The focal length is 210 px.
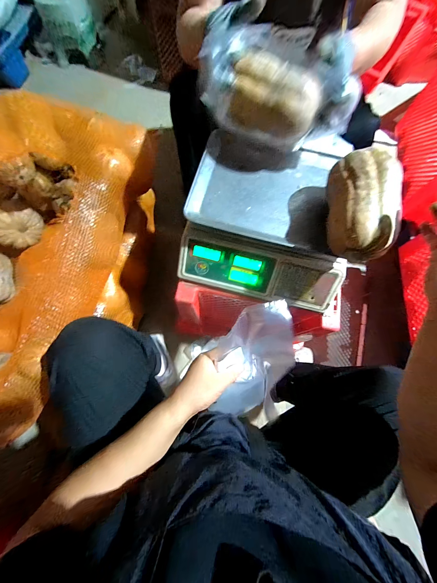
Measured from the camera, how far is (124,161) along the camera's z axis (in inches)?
20.30

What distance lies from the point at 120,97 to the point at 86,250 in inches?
55.56

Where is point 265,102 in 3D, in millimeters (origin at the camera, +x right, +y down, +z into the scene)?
(76, -308, 342)

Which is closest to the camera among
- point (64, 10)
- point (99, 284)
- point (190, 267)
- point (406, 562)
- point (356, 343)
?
point (406, 562)

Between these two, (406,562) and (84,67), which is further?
(84,67)

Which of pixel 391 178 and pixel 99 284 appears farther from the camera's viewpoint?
pixel 99 284

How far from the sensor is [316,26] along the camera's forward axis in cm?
49.9

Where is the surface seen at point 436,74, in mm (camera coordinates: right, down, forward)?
(850, -845, 818)

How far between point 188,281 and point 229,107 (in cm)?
32.5

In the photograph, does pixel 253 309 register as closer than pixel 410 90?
Yes

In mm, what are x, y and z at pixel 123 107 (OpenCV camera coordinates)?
(-592, -1148, 1305)

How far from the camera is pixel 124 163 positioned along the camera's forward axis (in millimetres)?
515

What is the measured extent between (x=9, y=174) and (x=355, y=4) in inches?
33.25

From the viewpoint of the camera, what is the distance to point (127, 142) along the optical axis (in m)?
0.543

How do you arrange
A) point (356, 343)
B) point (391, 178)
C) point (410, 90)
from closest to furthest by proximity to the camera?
point (391, 178)
point (356, 343)
point (410, 90)

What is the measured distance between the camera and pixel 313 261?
408mm

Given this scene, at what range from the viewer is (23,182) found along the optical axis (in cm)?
48.3

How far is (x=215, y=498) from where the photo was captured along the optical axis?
0.196m

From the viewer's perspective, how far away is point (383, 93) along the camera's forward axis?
1.309 meters

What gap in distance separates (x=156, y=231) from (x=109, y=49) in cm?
121.4

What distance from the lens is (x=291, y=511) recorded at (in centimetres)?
19.4

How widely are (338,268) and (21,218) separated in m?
0.815

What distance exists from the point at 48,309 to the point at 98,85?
1647 mm
